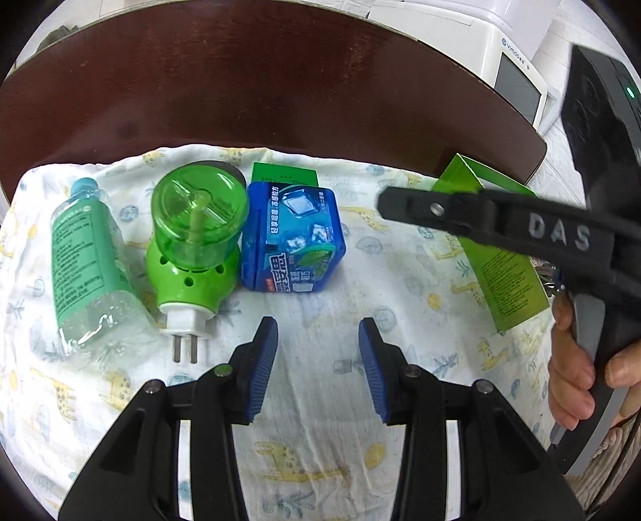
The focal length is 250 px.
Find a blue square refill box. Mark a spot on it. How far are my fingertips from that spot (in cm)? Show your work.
Where the fingertips would meet: at (321, 326), depth ≈ 13.1 cm
Blue square refill box: at (293, 237), depth ≈ 12.5 cm
Forward = object depth - fingertip depth = 12.5 - 13.1 = -0.6 cm
Right of the fingertips ≈ -1.4 cm
Down from the fingertips ≈ -4.8 cm
Total distance = √(forward² + right² + down²) = √((-0.6)² + (-1.4)² + (-4.8)²) = 5.0 cm
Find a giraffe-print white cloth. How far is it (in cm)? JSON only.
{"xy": [393, 289], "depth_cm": 19.2}
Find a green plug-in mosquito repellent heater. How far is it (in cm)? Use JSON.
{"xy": [192, 249], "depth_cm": 9.1}
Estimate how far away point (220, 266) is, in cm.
12.9
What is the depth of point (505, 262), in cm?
19.6
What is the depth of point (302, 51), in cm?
13.8
